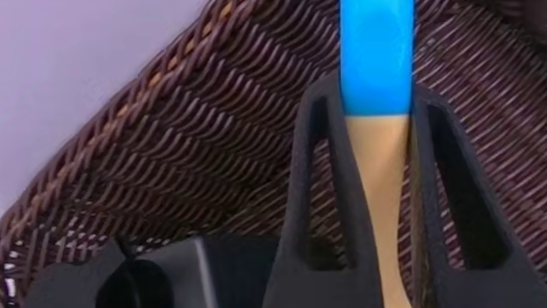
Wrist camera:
distance from camera to the point at <13, 162> in mm?
That's 252 mm.

Depth of the point at <536, 235> from the viewer in mm?
241 mm or so.

Compared with the point at <101, 24>, is the point at <63, 167> closer to the camera?
No.

In this picture, how far from the camera is the point at <78, 181> in mm?
Looks like 249 mm.

